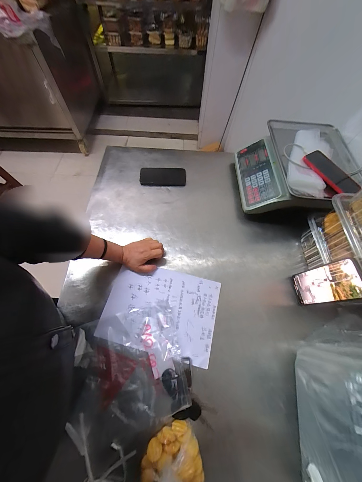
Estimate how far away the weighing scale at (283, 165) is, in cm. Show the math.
Edge pixels: (235, 168), (361, 168)
True size across the line of sight ≈ 41.7 cm
Size in the image = 361 - 235 = 126 px
Focal length ≈ 180 px
Distance from the camera = focal length × true size / size in the image = 180 × 41.7 / 126 = 59.6 cm
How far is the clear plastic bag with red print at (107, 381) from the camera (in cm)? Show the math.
Edge pixels: (118, 312), (118, 449)
True size across the line of sight ≈ 29.2 cm
Size in the image = 449 - 312 = 137 px
Distance from the camera = focal length × true size / size in the image = 180 × 29.2 / 137 = 38.4 cm
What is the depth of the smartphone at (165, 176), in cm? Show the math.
Edge pixels: (139, 177), (186, 177)
True size across the line of sight ≈ 16.6 cm
Size in the image = 186 - 139 = 47 px
Distance from the camera = focal length × true size / size in the image = 180 × 16.6 / 47 = 63.6 cm
